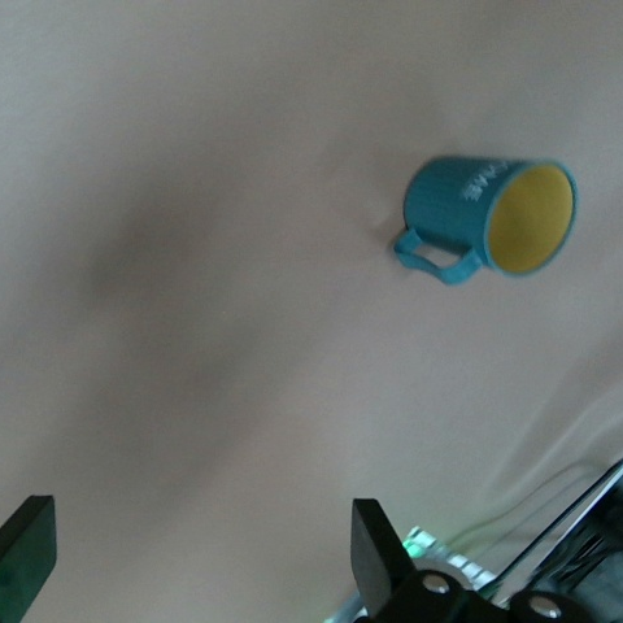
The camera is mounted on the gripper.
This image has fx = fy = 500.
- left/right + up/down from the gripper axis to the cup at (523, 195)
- 21.9 centimeters to the right and 13.3 centimeters up.
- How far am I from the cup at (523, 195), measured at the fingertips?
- 33.3 centimeters.
